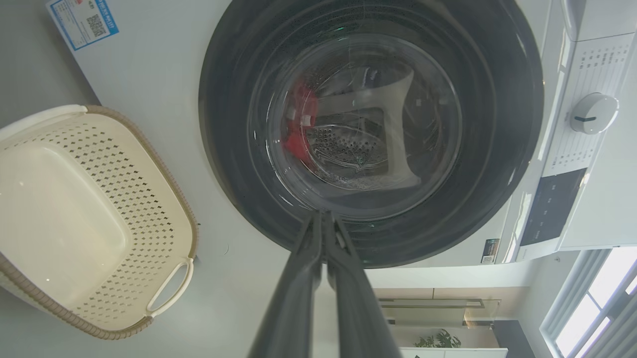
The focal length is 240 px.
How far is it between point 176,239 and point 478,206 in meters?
0.483

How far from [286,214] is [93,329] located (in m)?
0.276

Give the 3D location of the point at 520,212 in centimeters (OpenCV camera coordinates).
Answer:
(31.5, 6.1, 36.9)

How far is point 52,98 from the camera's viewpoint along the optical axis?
35.6 cm

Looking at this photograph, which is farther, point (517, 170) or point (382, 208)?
point (382, 208)

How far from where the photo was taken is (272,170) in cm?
40.3

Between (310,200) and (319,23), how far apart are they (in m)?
0.272

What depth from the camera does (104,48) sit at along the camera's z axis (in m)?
0.347

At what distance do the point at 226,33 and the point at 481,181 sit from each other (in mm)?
387

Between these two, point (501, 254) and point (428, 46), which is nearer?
point (428, 46)

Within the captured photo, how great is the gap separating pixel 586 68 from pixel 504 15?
0.117 m

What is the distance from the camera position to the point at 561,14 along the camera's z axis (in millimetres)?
238

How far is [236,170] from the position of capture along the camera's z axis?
37.8 cm

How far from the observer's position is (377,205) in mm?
434

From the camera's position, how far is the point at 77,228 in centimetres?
36.3

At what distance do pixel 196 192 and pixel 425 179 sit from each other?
1.355ft

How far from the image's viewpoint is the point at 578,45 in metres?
0.248

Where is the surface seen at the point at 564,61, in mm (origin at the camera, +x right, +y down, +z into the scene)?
(278, -125, 258)

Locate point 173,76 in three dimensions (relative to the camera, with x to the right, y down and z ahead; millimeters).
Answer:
(-214, -143, 356)

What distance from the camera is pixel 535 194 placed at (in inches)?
13.81
